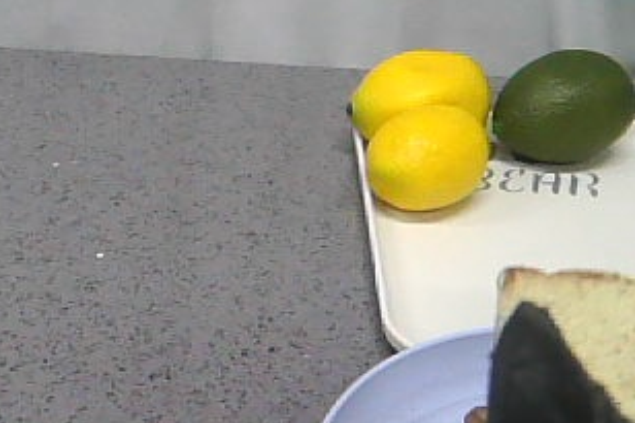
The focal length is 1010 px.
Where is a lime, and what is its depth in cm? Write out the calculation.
Location: (567, 104)
Edge pixels: (564, 50), (564, 161)
Apparent size = 161 - 50 = 111 px
True size ≈ 6.7 cm
Distance = focal length · true size / apparent size = 1010 · 6.7 / 111 = 61.0 cm
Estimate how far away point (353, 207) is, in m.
0.570
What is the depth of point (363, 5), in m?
0.740
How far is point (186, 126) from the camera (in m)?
0.657
